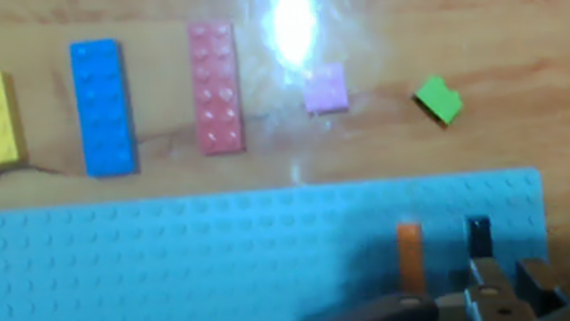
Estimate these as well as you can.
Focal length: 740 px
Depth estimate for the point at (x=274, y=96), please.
approx. 11.3 inches

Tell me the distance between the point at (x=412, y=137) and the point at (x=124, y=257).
approx. 4.6 inches

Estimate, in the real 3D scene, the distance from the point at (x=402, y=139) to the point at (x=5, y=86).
approx. 5.7 inches

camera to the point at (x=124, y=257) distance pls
approx. 11.4 inches

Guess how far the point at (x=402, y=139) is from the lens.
approx. 11.2 inches

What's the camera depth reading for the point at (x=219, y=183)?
approx. 11.4 inches

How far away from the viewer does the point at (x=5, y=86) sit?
approx. 11.2 inches

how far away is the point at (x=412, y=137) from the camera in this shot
approx. 11.2 inches

